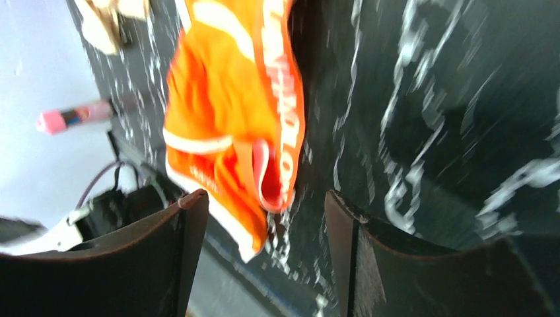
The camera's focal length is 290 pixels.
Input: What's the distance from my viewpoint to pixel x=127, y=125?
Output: 57.7cm
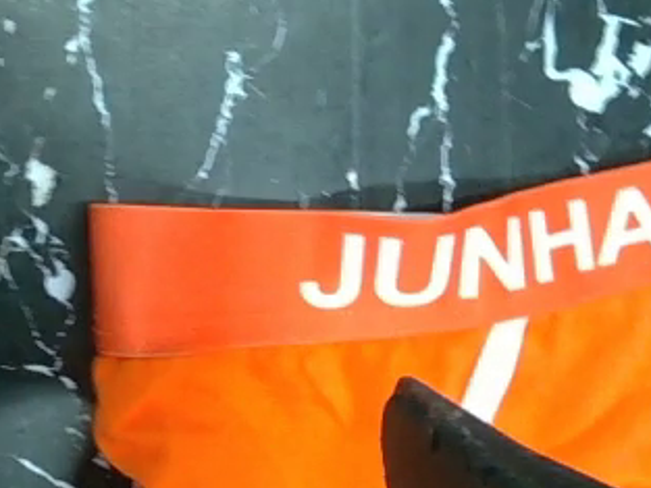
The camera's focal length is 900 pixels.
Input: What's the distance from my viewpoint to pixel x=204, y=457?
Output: 19.4cm
